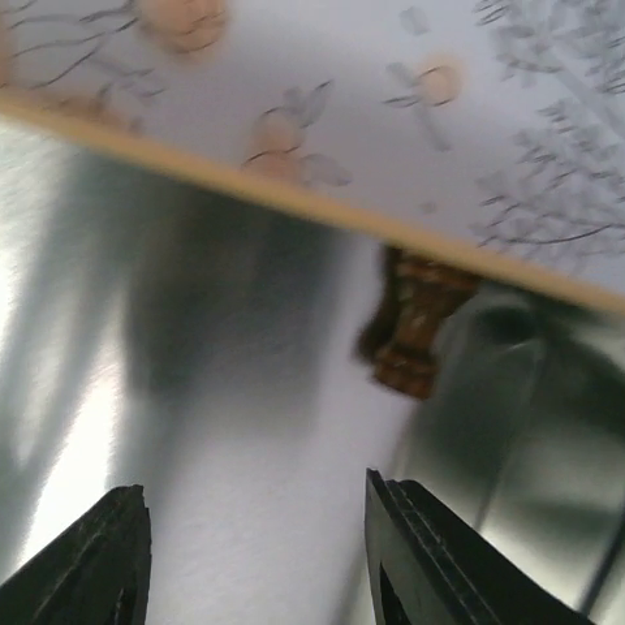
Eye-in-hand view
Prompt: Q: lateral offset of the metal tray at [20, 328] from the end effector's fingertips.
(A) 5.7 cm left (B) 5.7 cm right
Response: (A) 5.7 cm left

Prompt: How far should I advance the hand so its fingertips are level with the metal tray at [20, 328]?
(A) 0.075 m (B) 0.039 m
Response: (B) 0.039 m

